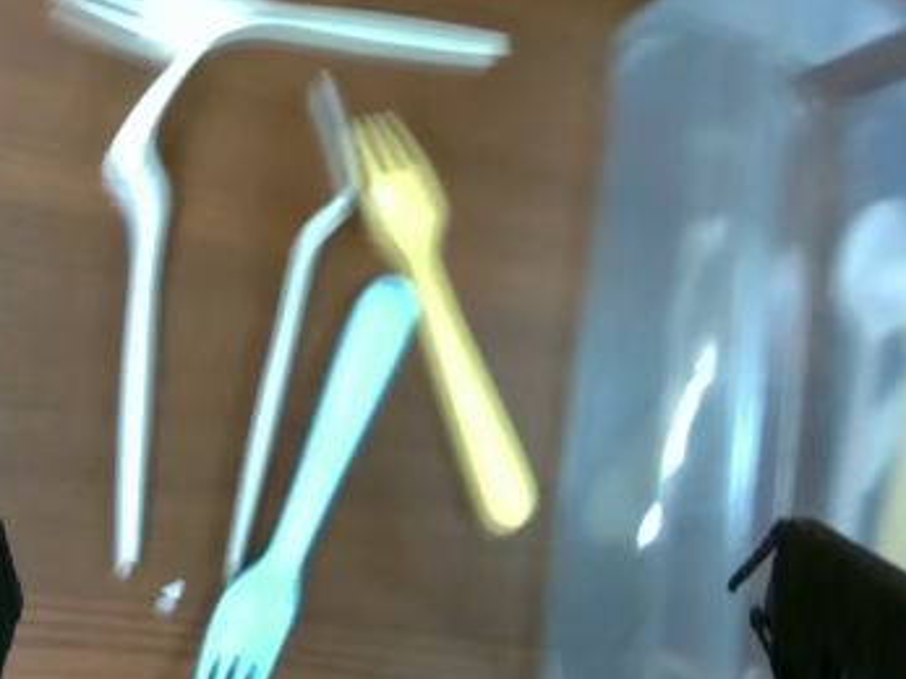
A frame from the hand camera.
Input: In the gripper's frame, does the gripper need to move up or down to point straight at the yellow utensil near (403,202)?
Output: down
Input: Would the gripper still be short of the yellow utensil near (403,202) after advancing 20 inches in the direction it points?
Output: no
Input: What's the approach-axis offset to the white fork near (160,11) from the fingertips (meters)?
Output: 0.226 meters
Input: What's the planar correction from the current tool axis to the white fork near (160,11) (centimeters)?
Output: 8.1 centimeters left, 2.1 centimeters up
